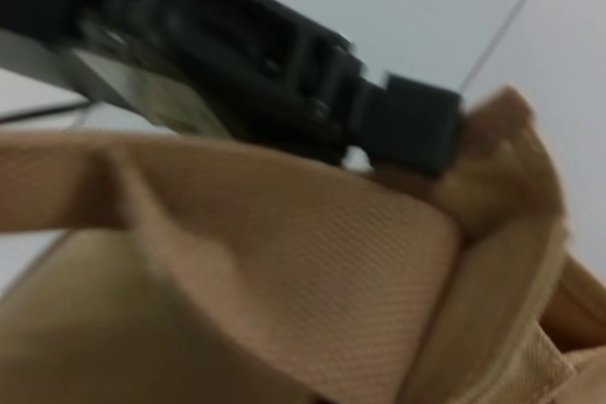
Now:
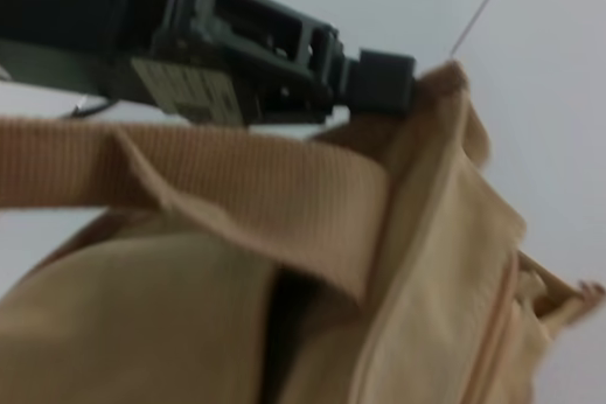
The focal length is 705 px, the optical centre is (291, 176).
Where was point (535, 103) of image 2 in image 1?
[602, 68]
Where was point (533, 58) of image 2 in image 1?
[601, 21]
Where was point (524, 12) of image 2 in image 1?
out of view
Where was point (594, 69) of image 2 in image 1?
out of view
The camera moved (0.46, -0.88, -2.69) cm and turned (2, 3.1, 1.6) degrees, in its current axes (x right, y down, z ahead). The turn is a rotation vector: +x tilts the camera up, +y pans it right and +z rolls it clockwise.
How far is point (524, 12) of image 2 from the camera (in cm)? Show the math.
In image 1: out of view, so can't triangulate
Estimated depth ~ 66.0 cm
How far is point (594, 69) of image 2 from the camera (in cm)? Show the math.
In image 1: out of view, so can't triangulate
Estimated depth ~ 61.1 cm
